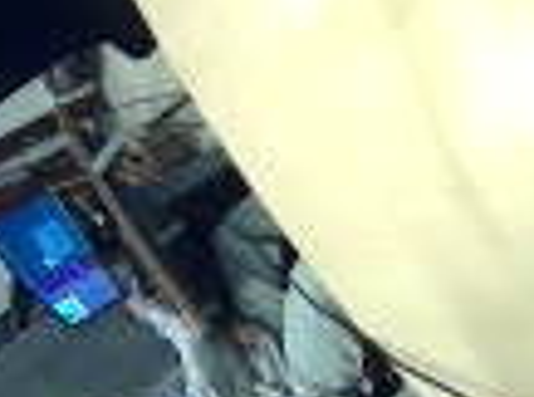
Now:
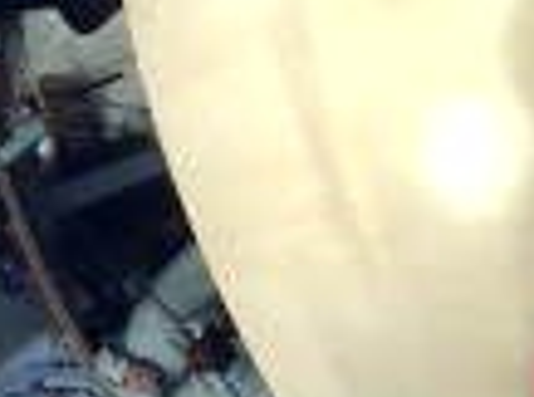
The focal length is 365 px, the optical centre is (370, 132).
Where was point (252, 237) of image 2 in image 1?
[199, 37]
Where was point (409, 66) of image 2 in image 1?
out of view
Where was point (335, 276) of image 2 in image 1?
[236, 15]
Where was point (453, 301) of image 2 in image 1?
out of view
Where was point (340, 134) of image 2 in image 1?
out of view
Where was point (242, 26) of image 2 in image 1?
out of view
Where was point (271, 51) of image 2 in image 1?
out of view
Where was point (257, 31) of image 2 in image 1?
out of view
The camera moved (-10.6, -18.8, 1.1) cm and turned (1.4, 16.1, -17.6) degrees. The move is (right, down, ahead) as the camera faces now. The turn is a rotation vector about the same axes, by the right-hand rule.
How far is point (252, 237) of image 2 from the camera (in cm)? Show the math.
Match in image 1: (199, 37)
Lens distortion: too large to triangulate
Depth by eye ≈ 22.2 cm
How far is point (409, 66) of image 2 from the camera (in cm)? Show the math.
Match in image 1: out of view, so can't triangulate
Depth by eye ≈ 14.2 cm
